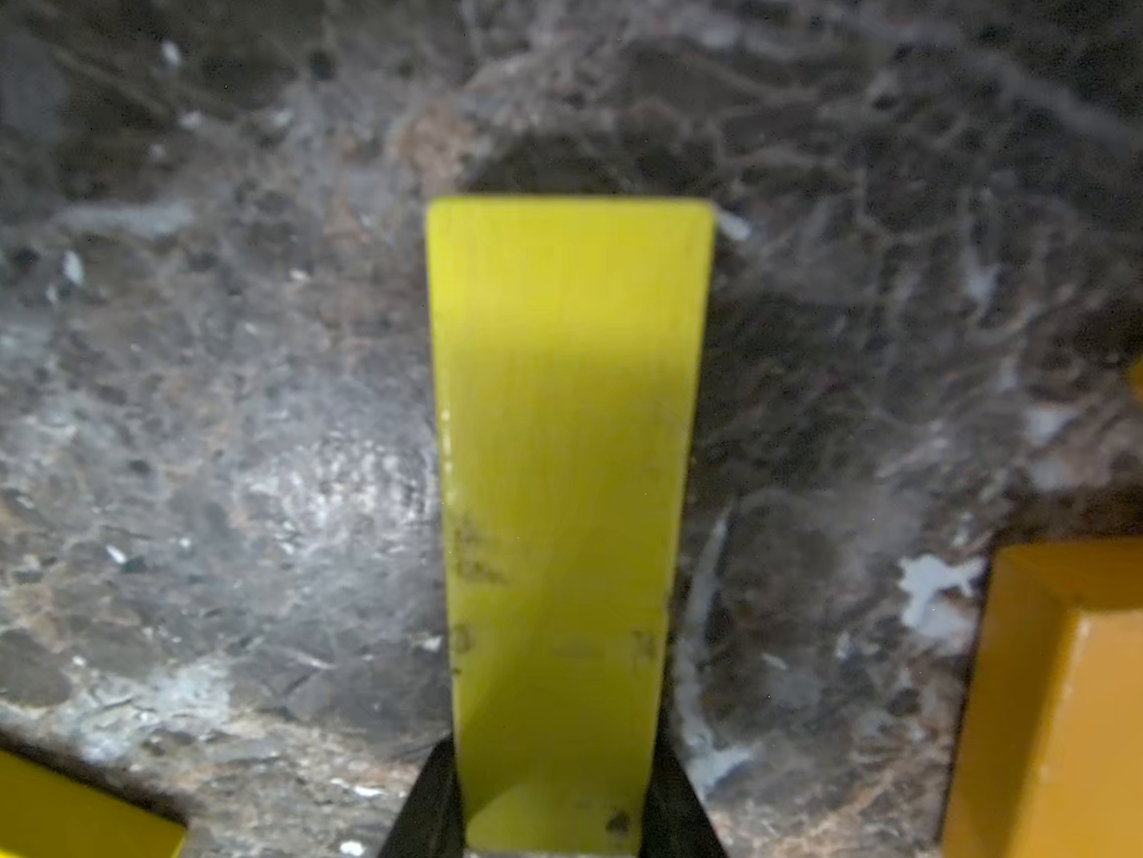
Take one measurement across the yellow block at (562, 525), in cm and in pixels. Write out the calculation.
Real size ≈ 2.8 cm
Edge pixels: (443, 525), (677, 525)
Size in the image = 677 - 443 = 234 px
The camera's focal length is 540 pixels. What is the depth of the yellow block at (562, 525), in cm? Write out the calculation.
Depth = focal length · real size / size in the image = 540 · 2.8 / 234 = 6.5 cm
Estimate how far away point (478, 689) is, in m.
0.07
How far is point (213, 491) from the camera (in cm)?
8.2
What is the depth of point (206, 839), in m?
0.11
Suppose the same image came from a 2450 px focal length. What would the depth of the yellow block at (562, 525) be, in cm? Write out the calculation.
Depth = focal length · real size / size in the image = 2450 · 2.8 / 234 = 29.3 cm
